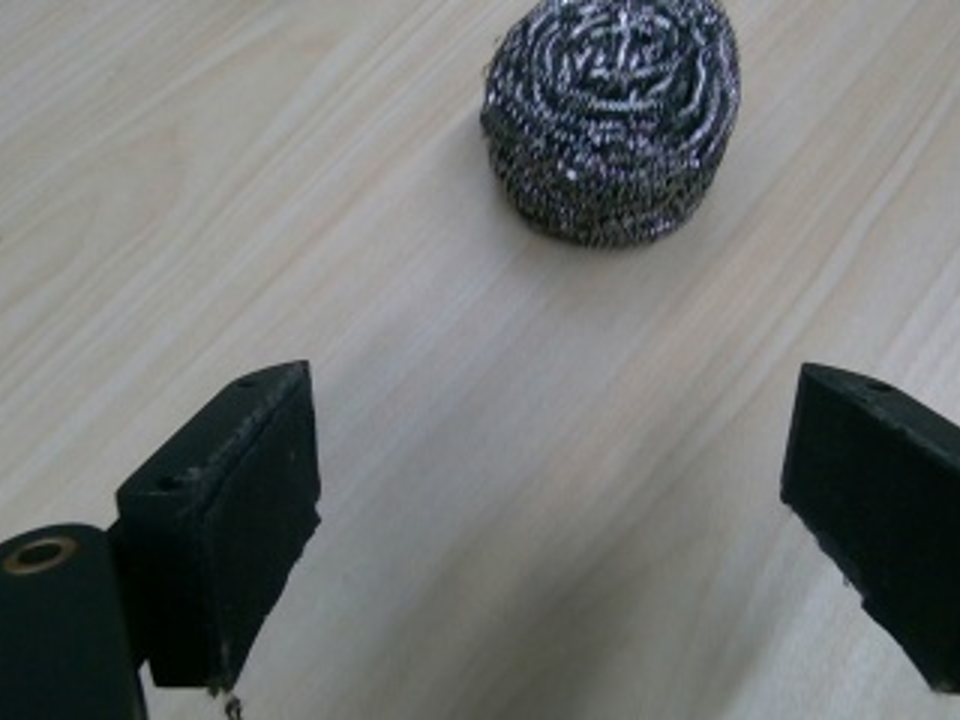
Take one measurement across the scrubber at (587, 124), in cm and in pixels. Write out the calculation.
True span ≈ 5.4 cm
Edge pixels: (481, 124), (733, 124)
Span in the image = 733 - 481 = 252 px
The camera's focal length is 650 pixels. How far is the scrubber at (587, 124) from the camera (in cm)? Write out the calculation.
Depth = focal length × true span / span in the image = 650 × 5.4 / 252 = 13.9 cm
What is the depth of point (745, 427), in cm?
14.5
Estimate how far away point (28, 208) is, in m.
0.183
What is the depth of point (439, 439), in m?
0.150
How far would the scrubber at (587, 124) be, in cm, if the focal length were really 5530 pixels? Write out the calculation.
Depth = focal length × true span / span in the image = 5530 × 5.4 / 252 = 118.5 cm
